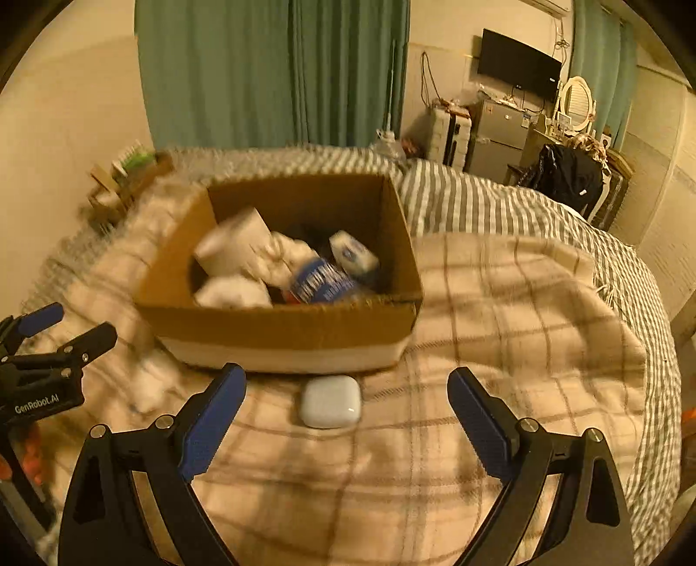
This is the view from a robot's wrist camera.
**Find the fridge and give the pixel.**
500,139

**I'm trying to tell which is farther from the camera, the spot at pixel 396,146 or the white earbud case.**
the spot at pixel 396,146

